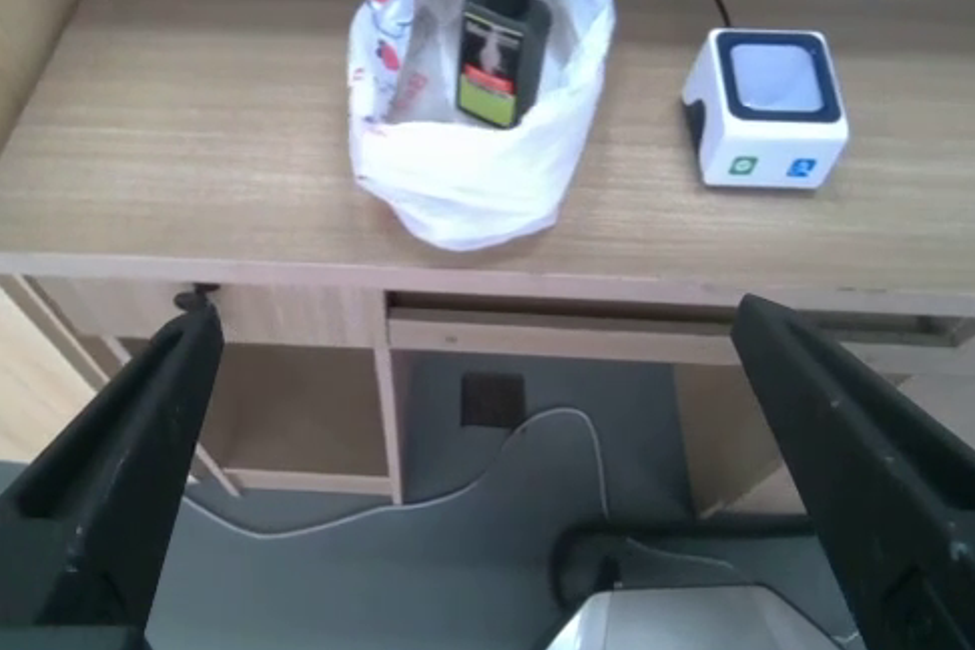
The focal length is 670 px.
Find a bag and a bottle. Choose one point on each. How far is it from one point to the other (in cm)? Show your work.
Bag: at (474, 179), depth ≈ 44.4 cm
Bottle: at (504, 15), depth ≈ 47.8 cm
Gap across the image ≈ 13.1 cm
Depth gap = 47.8 - 44.4 = 3.4 cm
Distance = sqrt(gap across the image^2 + depth gap^2) = sqrt(13.1^2 + 3.4^2) = 13.5 cm
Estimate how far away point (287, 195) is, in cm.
51.9
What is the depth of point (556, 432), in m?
1.188
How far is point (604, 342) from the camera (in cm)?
59.0
